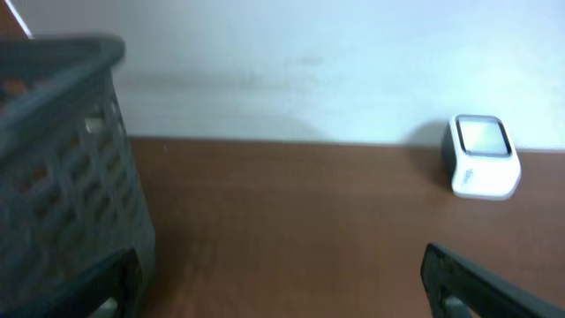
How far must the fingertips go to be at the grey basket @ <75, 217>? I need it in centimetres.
19.5 centimetres
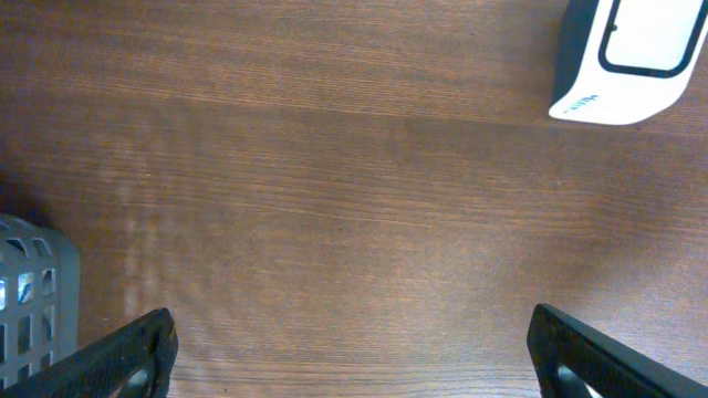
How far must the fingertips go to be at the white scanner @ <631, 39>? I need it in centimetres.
33.4 centimetres
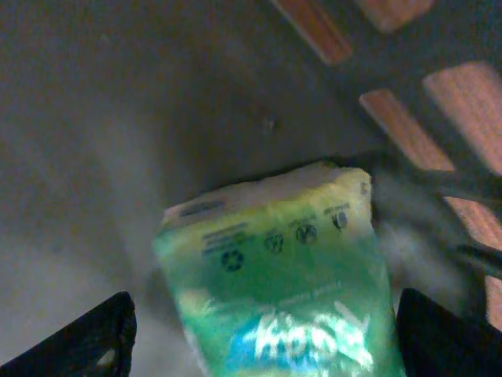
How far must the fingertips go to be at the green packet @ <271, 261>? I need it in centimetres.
3.2 centimetres
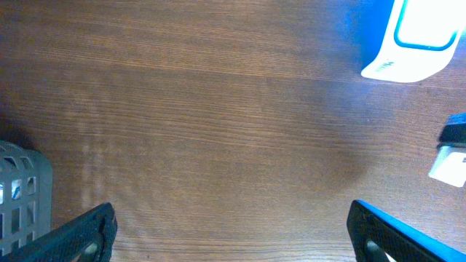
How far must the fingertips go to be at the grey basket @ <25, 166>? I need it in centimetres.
32.3 centimetres
